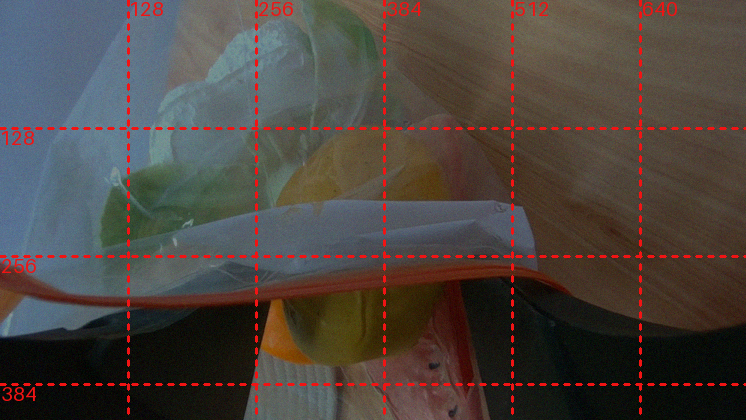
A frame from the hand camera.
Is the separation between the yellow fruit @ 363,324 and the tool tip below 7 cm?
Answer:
Yes.
